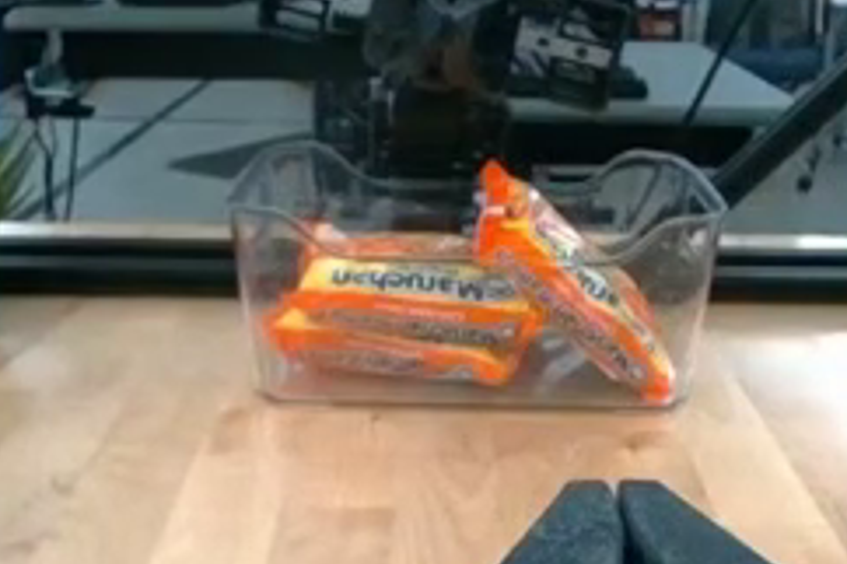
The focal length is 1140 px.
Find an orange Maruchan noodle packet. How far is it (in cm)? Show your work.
Pixel: (582, 296)
Endpoints: (488, 207), (672, 374)
Span in the image = √((672 - 488)² + (374 - 207)²) = 248 px
True span ≈ 12.8 cm
Depth = focal length · true span / span in the image = 1140 · 12.8 / 248 = 58.8 cm
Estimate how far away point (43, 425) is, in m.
0.55
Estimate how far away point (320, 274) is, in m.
0.58
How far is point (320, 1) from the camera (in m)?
0.56
